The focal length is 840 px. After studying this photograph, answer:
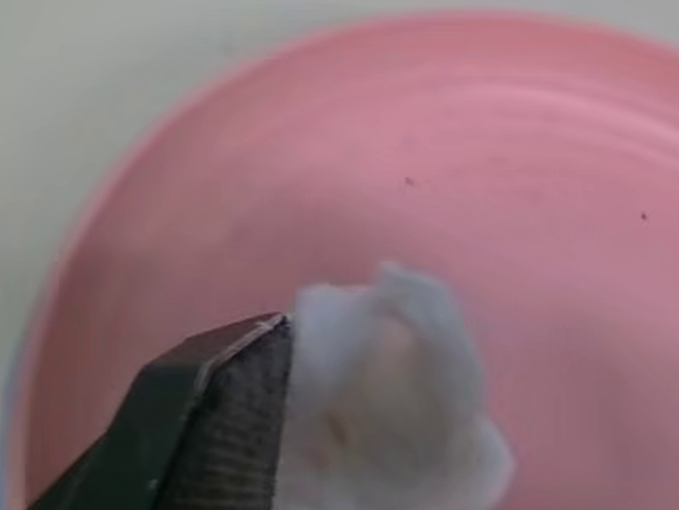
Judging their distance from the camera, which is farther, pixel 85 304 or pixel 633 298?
pixel 633 298

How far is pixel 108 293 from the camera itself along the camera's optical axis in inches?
5.04

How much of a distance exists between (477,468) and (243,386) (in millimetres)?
58

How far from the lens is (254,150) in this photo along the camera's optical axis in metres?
0.153

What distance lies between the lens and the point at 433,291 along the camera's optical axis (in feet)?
0.439

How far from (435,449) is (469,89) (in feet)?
0.287

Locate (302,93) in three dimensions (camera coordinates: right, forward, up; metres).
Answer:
(-0.006, 0.160, 0.030)

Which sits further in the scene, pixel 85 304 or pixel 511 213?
pixel 511 213

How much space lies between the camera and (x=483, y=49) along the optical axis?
0.601 ft

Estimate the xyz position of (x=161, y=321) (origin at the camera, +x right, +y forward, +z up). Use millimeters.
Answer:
(-27, 134, -10)

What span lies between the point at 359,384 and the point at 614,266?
7.5 centimetres

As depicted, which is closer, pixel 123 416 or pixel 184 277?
pixel 123 416

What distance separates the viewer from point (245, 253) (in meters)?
0.146

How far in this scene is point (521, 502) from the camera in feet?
0.425

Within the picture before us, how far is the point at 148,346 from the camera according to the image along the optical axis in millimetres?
132

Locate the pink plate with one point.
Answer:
(673, 422)

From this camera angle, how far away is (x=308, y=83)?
0.528ft

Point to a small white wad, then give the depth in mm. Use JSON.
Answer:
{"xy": [380, 430], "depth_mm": 128}
